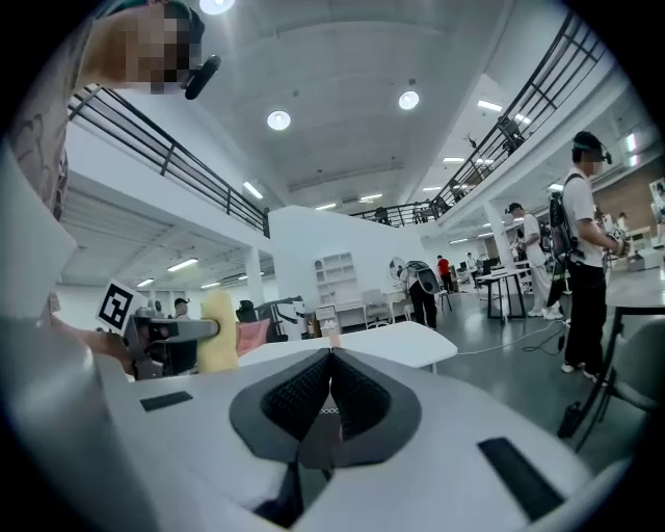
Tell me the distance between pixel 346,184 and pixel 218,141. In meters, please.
6.09

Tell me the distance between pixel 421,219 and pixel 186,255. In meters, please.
8.65

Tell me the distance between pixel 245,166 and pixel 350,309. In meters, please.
5.38

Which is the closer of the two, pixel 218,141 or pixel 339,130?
pixel 218,141

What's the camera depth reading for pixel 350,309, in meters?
3.72

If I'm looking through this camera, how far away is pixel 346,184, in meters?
7.57

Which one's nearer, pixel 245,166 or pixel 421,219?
pixel 245,166

